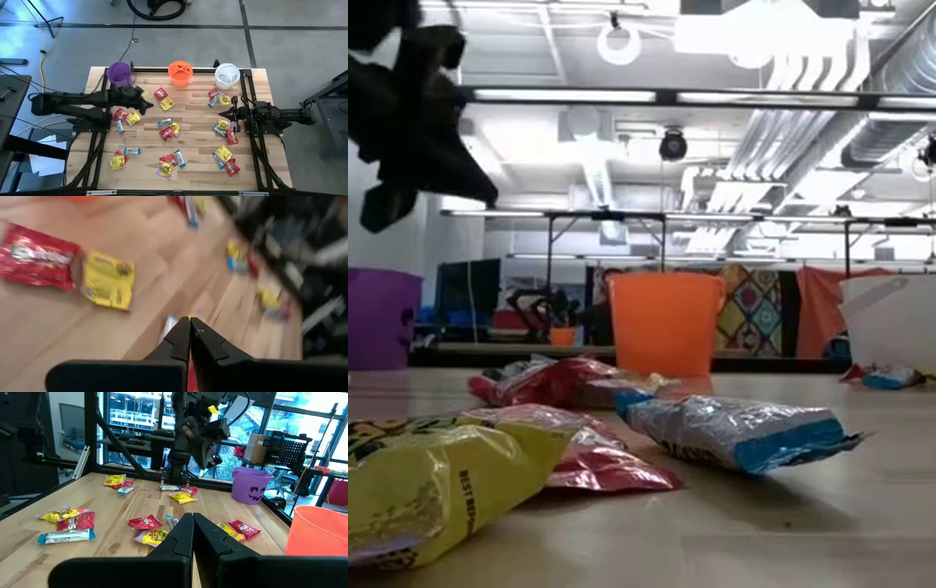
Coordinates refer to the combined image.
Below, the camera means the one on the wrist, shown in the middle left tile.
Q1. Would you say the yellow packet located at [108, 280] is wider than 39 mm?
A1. yes

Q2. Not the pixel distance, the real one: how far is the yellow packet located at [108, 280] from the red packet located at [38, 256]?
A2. approximately 82 mm

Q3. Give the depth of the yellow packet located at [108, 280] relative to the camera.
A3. approximately 242 mm

